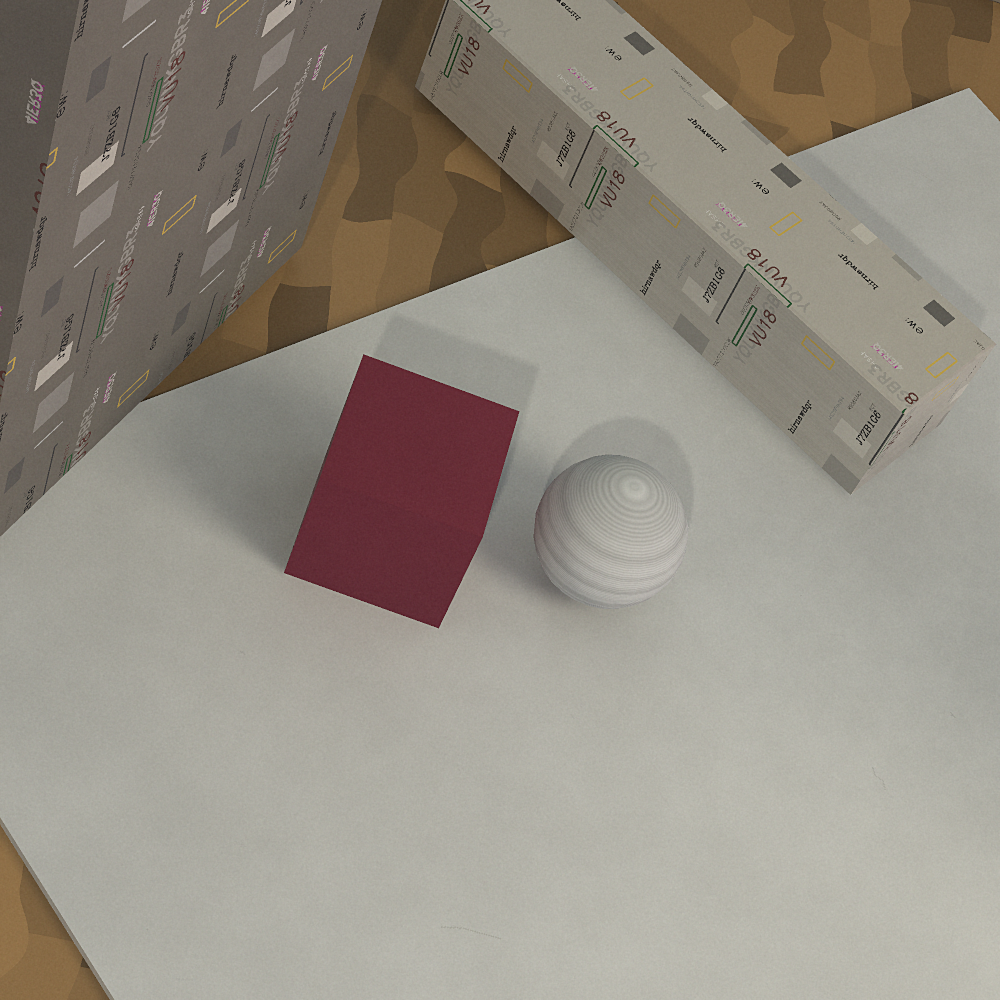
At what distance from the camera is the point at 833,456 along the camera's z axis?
29.43 inches

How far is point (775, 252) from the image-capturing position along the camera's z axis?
2.433 ft

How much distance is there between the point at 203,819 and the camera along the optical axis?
0.628m

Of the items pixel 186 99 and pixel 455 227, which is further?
pixel 455 227

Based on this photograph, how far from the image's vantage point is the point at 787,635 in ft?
2.342

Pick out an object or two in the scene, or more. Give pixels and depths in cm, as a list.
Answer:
- ball [610,531]: 66.8 cm
- box [707,225]: 74.0 cm

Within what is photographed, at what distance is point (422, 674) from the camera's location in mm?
671

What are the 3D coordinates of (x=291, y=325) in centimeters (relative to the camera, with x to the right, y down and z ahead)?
(-6.1, -5.1, 73.3)

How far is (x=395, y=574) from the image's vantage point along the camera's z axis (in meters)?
0.667

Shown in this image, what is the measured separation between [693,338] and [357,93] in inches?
5.35

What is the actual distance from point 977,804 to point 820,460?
0.118 m

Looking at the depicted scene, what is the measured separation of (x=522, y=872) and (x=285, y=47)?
0.719ft

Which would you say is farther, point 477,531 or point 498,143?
point 498,143

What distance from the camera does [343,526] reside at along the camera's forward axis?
0.656 m

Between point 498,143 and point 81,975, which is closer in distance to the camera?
point 81,975

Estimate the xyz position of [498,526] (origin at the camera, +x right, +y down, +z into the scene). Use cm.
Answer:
(0.0, 0.8, 70.7)

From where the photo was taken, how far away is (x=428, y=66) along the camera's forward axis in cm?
79.0

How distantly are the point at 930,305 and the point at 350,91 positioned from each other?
0.616ft
